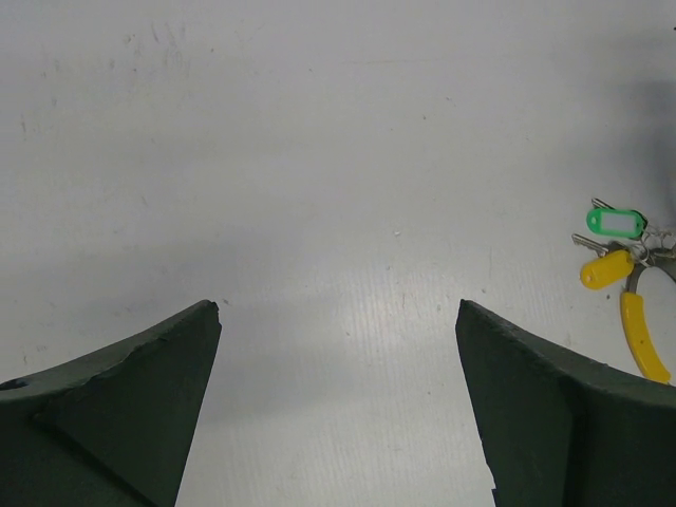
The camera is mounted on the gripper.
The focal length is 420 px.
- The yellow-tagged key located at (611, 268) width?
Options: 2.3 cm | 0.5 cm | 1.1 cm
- 2.3 cm
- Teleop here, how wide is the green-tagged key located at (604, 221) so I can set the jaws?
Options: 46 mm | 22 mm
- 22 mm
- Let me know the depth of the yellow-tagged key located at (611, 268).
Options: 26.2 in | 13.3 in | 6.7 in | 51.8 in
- 13.3 in
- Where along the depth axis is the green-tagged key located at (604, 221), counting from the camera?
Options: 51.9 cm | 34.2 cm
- 34.2 cm
